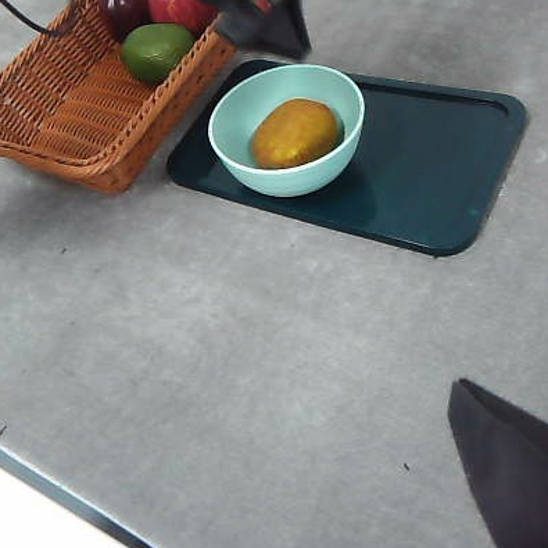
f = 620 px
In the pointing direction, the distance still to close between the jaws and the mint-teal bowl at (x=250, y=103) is 42 centimeters.
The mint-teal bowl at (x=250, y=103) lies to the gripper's right.
